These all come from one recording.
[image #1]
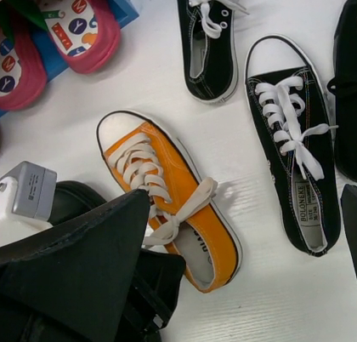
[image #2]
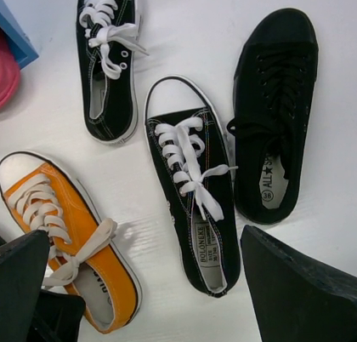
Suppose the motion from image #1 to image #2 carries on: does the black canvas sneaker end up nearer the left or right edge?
Left.
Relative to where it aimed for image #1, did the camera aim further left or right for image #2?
Right.
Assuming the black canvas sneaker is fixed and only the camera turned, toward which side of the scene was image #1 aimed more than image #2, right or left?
Left.
